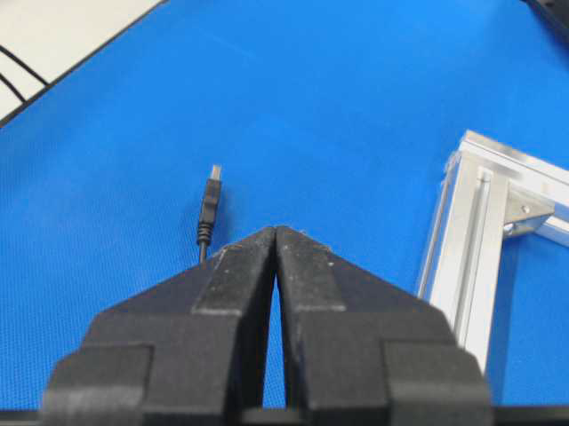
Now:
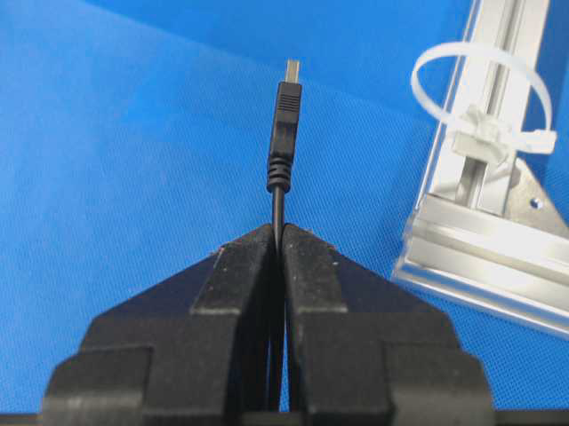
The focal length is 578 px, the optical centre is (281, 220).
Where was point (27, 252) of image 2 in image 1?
out of view
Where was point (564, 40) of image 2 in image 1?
out of view
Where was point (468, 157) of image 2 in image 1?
out of view
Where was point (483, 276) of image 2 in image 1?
out of view
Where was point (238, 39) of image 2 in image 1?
out of view
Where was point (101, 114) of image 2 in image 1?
out of view
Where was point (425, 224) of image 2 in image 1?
out of view
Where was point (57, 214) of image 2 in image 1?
out of view
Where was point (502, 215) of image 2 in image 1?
out of view
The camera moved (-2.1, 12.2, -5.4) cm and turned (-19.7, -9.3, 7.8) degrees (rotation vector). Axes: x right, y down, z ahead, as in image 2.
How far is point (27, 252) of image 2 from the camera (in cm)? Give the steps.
Match in image 1: out of view, so can't triangulate
Depth by eye: about 23.8 cm
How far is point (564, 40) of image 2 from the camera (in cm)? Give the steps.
Match in image 1: out of view, so can't triangulate
Depth by eye: about 27.9 cm
